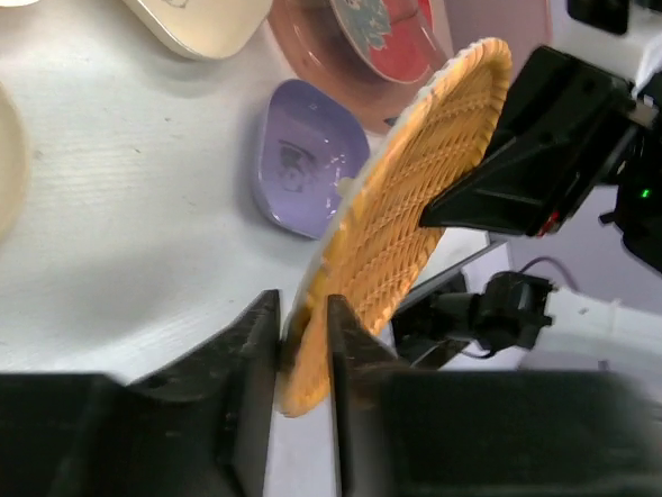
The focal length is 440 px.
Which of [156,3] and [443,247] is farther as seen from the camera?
[443,247]

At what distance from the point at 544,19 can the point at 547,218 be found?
0.451 m

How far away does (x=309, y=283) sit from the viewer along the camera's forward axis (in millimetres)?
135

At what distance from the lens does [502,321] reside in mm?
506

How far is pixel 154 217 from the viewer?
0.326 meters

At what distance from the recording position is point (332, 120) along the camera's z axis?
44.5 cm

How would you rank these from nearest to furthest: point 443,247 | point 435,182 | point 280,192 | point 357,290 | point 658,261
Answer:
1. point 357,290
2. point 435,182
3. point 658,261
4. point 280,192
5. point 443,247

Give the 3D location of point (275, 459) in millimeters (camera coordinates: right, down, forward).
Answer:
(-49, 189, 391)

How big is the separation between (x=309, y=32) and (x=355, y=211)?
403 mm

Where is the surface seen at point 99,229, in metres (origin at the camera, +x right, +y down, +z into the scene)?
(-0.158, -0.013, 0.296)

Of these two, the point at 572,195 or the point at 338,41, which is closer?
the point at 572,195

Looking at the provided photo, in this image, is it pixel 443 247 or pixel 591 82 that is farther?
pixel 443 247

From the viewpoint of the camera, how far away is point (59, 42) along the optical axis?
28.6 cm

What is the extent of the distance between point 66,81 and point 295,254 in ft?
0.758

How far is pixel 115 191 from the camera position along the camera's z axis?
306mm

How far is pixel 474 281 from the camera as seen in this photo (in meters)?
0.707

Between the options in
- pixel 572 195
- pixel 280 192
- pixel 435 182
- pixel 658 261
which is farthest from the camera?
pixel 280 192

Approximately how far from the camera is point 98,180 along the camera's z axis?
29.8cm

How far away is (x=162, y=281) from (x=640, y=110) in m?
0.320

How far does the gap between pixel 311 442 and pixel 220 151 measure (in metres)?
0.286

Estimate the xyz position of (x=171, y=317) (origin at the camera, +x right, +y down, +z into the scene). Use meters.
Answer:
(-0.121, 0.052, 0.330)

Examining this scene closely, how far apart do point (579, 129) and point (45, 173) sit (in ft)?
1.043

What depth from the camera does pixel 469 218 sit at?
0.853 ft
